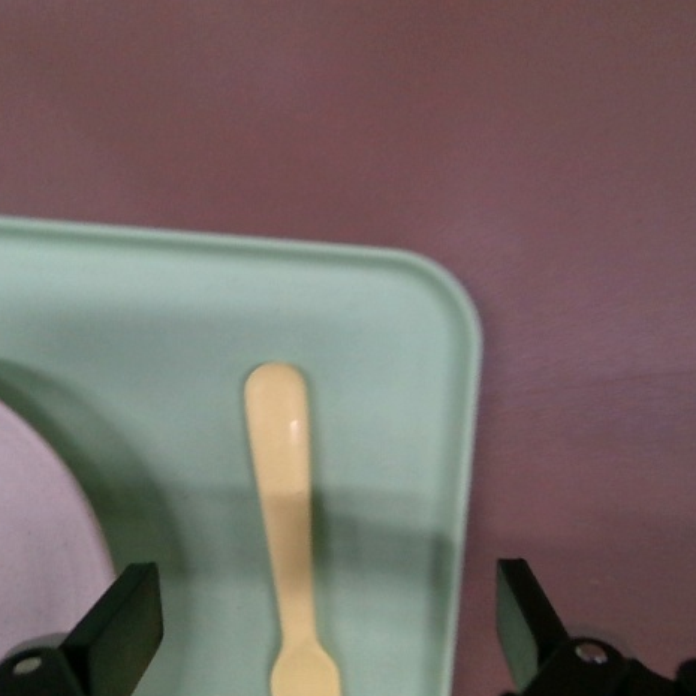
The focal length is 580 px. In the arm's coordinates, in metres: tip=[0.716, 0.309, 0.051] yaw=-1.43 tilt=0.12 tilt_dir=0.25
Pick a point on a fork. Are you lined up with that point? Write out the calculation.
Fork: pixel (289, 539)
Going straight down, the gripper lands at: (338, 521)
Offset right in the image ~ -0.018 m
Offset up in the image ~ -0.006 m
Image right, in the arm's axes = (cos(yaw), sin(yaw)) = (cos(-1.43), sin(-1.43)) = (0.140, -0.990)
Image up, in the arm's axes = (-sin(yaw), cos(yaw)) = (0.990, 0.140)
Move = offset right * image right + offset up * image up = -0.018 * (0.140, -0.990) + (-0.006) * (0.990, 0.140) = (-0.008, 0.017) m
Goal = tip + move = (0.716, 0.309) + (-0.008, 0.017) = (0.708, 0.326) m
Length of the move = sqrt((-0.008)**2 + 0.017**2) = 0.019 m
Lined up (within 0.02 m)? 0.019 < 0.02, so yes
